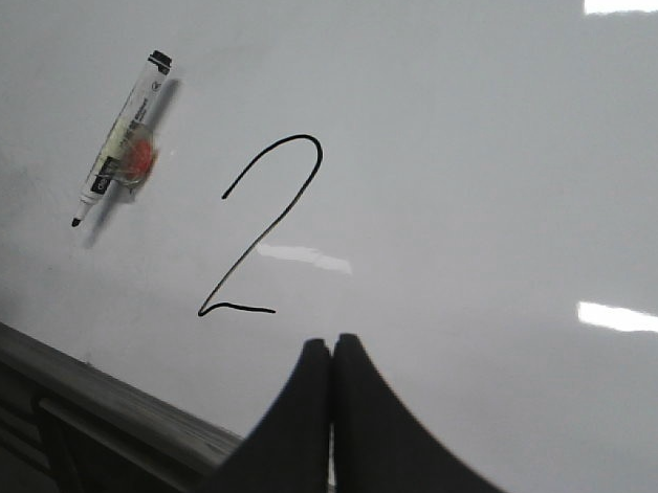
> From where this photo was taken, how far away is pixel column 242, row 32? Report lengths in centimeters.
35.8 cm
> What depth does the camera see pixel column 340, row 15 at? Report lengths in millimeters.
325 mm
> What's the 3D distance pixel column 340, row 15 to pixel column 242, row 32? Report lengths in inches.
2.9 in
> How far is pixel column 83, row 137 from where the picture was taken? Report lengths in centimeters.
42.3 cm
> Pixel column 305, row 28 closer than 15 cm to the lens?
no
